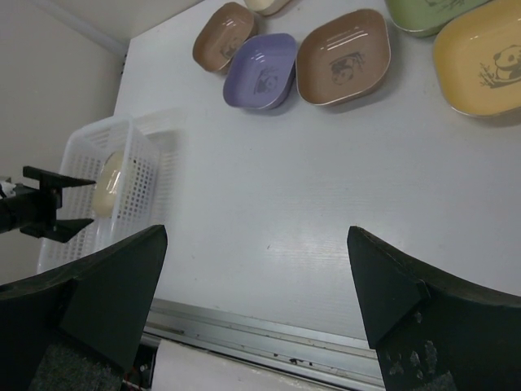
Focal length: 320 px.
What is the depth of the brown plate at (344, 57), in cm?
46.8
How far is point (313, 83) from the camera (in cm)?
51.8
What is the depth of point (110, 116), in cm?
93.6
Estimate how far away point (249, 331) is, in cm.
49.0
